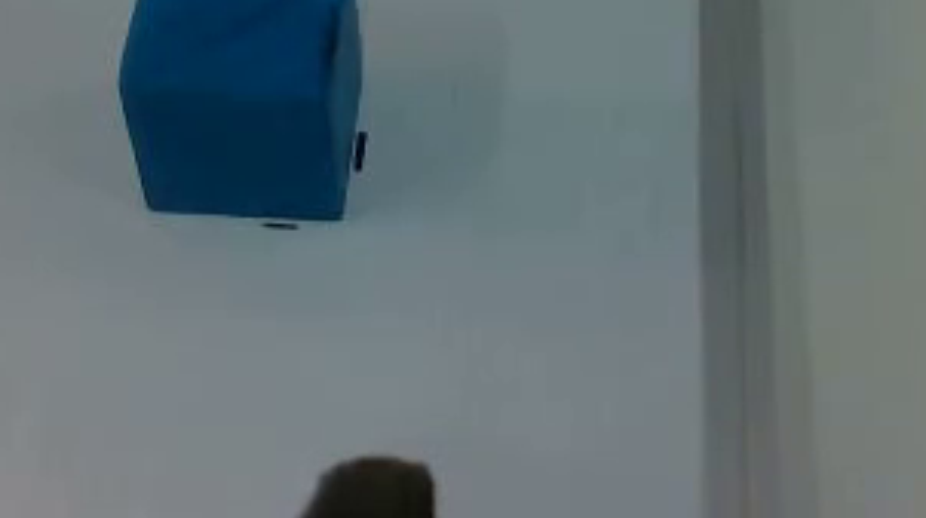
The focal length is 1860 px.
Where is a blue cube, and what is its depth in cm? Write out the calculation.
Pixel: (249, 72)
Endpoints: (120, 72), (359, 85)
Apparent span = sqrt((359 - 120)**2 + (85 - 72)**2) = 239 px
Actual span ~ 5.8 cm
Depth = focal length * actual span / apparent span = 1860 * 5.8 / 239 = 45.1 cm
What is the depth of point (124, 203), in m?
0.466
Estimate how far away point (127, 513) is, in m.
0.411
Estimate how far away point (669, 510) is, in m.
0.413
